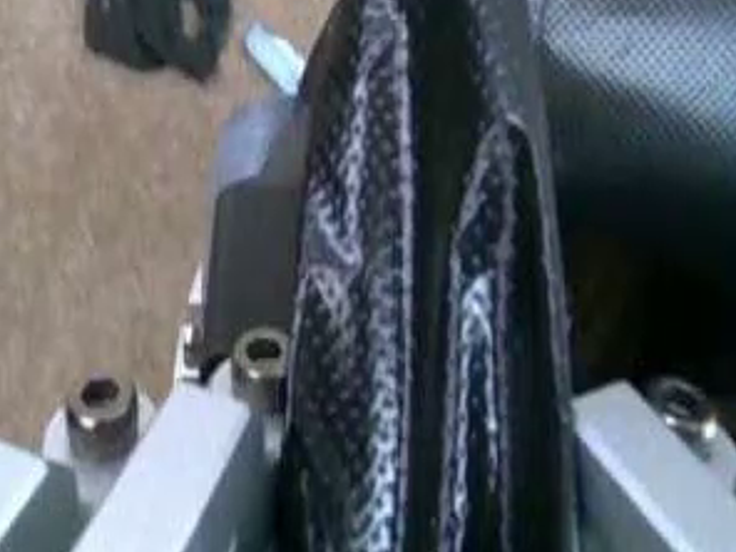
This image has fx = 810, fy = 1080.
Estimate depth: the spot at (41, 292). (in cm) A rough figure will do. From the viewpoint of this photo, the spot at (41, 292) is 40 cm away.
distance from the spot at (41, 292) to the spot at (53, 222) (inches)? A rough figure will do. The direct distance between the spot at (41, 292) and the spot at (53, 222) works out to 1 in.
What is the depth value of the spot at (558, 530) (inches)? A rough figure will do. The depth of the spot at (558, 530) is 3 in.
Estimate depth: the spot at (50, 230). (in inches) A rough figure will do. The depth of the spot at (50, 230) is 16 in.
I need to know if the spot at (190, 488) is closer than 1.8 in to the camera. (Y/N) N
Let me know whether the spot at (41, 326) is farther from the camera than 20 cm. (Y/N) Y
